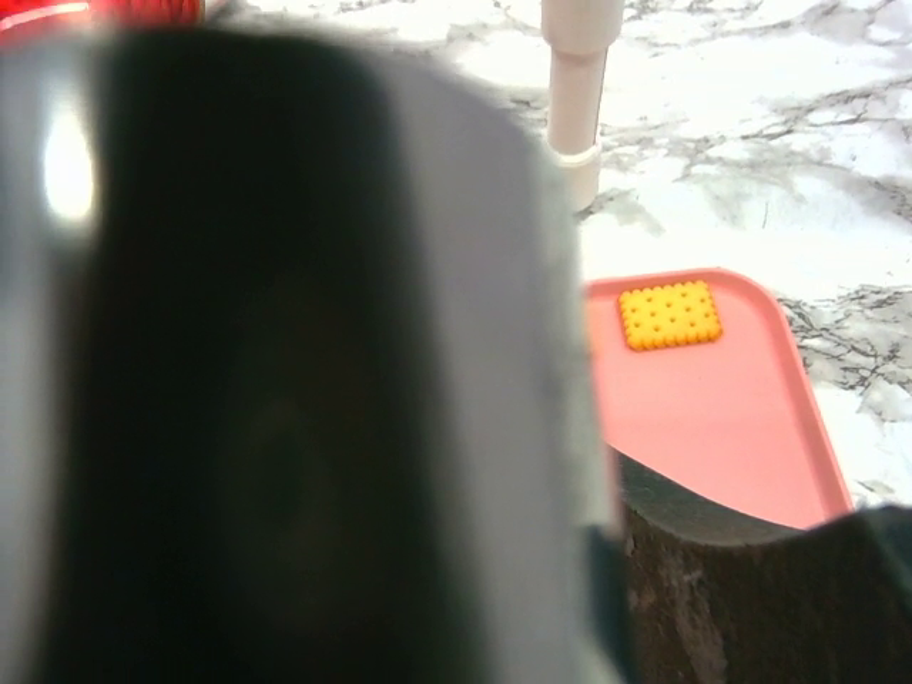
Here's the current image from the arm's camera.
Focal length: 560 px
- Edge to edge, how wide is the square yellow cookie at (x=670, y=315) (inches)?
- 1.9in.
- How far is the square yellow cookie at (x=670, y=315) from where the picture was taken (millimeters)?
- 285mm.
